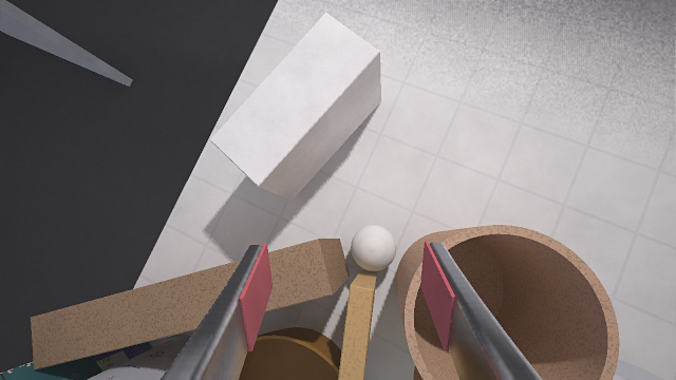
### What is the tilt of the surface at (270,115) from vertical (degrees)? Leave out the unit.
90

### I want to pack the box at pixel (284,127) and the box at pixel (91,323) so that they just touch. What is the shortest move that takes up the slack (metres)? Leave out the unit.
0.05

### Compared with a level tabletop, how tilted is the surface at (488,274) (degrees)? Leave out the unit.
0

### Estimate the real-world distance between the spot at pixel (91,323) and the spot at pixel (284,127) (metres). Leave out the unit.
0.19

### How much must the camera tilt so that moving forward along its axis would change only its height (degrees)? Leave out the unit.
12

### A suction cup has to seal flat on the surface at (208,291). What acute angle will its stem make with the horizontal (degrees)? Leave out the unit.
90

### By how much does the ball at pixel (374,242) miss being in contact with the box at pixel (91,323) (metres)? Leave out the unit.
0.01

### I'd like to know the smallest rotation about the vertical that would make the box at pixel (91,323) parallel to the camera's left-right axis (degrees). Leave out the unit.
15

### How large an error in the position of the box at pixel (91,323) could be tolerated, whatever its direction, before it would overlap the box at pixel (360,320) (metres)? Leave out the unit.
0.01

